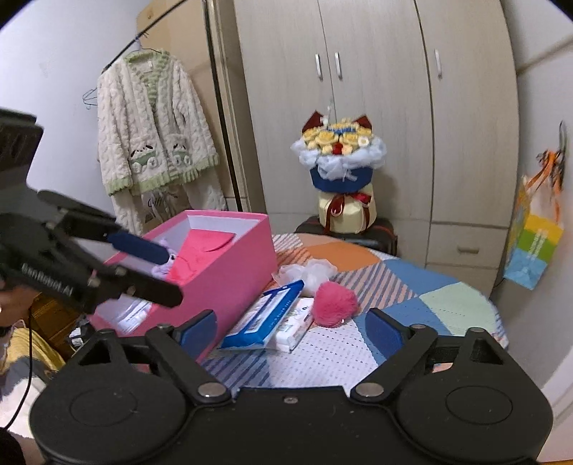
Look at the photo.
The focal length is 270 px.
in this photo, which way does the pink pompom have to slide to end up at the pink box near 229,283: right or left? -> left
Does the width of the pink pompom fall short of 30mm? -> no
